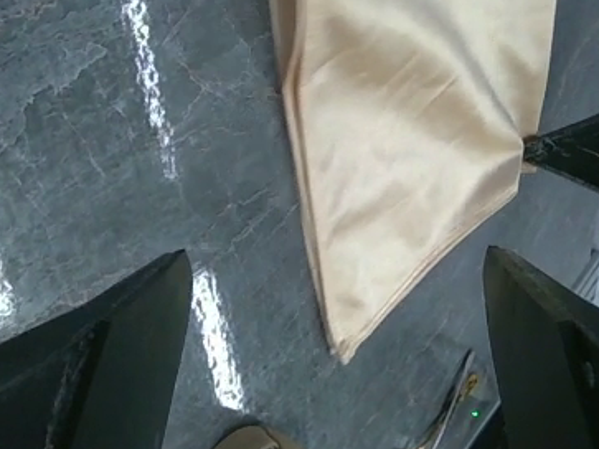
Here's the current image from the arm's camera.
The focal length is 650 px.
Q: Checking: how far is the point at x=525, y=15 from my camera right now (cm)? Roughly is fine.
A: 40 cm
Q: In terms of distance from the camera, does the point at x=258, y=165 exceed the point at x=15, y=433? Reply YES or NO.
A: YES
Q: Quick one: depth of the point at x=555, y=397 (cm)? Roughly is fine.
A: 10 cm
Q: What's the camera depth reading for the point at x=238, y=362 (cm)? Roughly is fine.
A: 30 cm
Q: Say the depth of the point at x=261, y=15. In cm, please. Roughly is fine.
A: 24 cm
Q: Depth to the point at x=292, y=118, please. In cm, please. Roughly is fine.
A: 27 cm
